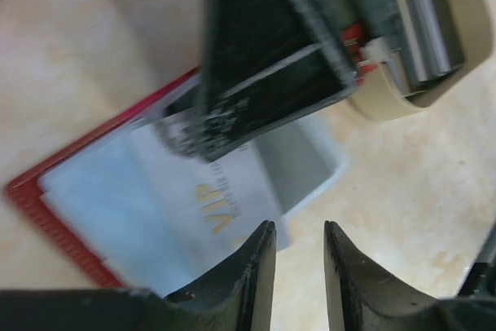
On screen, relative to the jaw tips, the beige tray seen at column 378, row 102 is higher.
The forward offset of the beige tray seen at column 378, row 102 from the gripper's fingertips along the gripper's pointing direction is 12.8 cm.
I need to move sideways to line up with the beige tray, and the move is 5.7 cm to the right.
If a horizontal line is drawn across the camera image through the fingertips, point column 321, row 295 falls below it.
